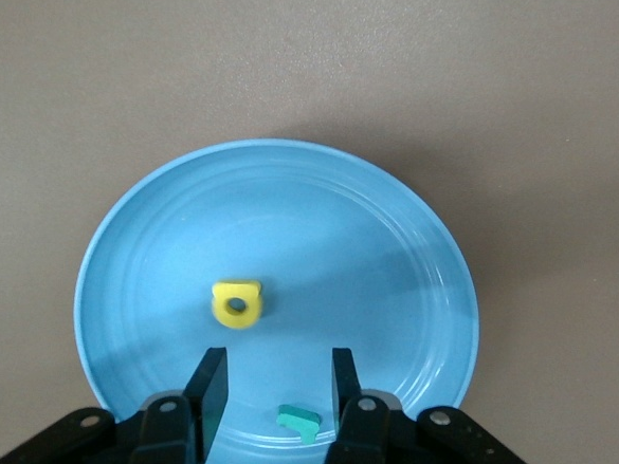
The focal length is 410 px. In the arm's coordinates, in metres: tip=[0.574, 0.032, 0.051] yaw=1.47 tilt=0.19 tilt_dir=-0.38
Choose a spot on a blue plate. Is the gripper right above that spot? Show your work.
Blue plate: pixel (360, 268)
Where the gripper would land: (289, 305)
Gap right in the picture ≈ 0.037 m
Gap up in the picture ≈ 0.022 m
Picture right, in the arm's axes = (cos(yaw), sin(yaw)) = (cos(1.47), sin(1.47)) = (0.101, 0.995)
Picture up, in the arm's axes = (-sin(yaw), cos(yaw)) = (-0.995, 0.101)
Move = gap right * picture right + gap up * picture up = 0.037 * (0.101, 0.995) + 0.022 * (-0.995, 0.101) = (-0.018, 0.039) m
Target = tip + move = (0.574, 0.032) + (-0.018, 0.039) = (0.556, 0.071) m
Distance to move = sqrt((-0.018)^2 + 0.039^2) = 0.043 m
Lined up (within 0.02 m)? 0.043 >= 0.02, so no
